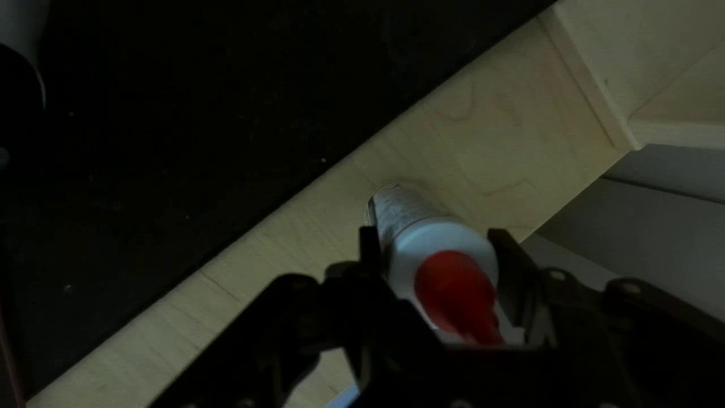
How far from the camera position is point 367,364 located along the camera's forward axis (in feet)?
0.331

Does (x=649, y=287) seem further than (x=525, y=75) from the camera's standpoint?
No

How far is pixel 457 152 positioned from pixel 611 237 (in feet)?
1.954

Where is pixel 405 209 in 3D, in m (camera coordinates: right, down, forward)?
(0.017, 0.001, 0.169)

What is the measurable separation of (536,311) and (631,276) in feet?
1.965

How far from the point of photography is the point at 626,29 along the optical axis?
235mm

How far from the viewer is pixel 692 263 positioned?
0.582 meters

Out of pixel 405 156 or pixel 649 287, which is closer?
pixel 649 287

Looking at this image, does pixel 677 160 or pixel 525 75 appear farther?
pixel 677 160

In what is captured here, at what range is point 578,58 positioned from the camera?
0.774ft

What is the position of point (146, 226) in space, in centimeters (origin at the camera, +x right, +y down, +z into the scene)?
(-11.3, 1.1, 21.8)

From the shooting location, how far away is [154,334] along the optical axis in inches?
9.21

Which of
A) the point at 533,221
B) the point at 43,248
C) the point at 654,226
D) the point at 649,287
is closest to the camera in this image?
the point at 649,287

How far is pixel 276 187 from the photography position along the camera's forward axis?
0.226 meters

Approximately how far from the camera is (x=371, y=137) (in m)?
0.231

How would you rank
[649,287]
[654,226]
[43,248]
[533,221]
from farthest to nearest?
[654,226] > [533,221] > [43,248] > [649,287]

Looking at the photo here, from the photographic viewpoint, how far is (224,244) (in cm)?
22.8

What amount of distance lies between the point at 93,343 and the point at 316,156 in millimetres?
160

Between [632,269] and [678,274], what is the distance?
57mm

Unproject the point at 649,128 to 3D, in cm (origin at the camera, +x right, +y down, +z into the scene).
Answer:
(15.9, -4.3, 23.0)

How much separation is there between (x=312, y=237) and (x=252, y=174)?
1.92 inches

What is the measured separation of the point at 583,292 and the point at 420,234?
0.051m

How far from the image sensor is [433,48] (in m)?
0.221
